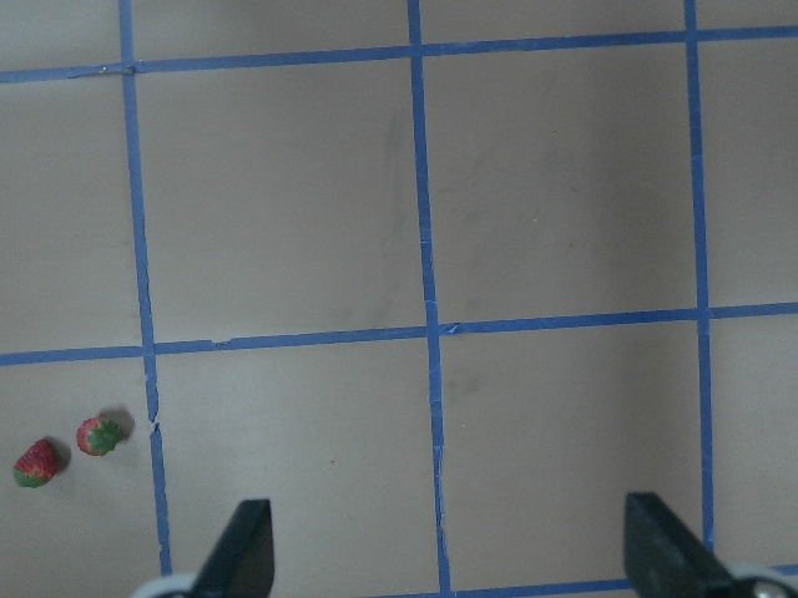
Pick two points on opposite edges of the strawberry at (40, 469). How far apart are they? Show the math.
Physical size ≈ 2.8 cm
Edge pixels: (25, 454), (49, 478)
Apparent size = √((49 − 25)² + (478 − 454)²) = 34 px
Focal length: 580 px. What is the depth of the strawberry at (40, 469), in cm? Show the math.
Distance = focal length × physical size ÷ apparent size = 580 × 2.8 ÷ 34 = 47.8 cm
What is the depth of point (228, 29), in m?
0.478
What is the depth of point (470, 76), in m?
0.484
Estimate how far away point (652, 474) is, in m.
0.506
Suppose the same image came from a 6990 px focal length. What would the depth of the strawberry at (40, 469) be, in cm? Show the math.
Distance = focal length × physical size ÷ apparent size = 6990 × 2.8 ÷ 34 = 575.6 cm
